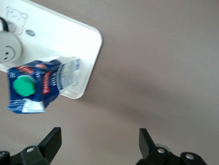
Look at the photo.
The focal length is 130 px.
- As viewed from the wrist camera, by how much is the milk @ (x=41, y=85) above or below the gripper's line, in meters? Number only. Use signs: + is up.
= 0.049
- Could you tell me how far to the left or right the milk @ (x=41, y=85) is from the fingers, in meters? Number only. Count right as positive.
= -0.105
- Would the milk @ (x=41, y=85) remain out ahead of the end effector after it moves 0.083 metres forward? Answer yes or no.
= no
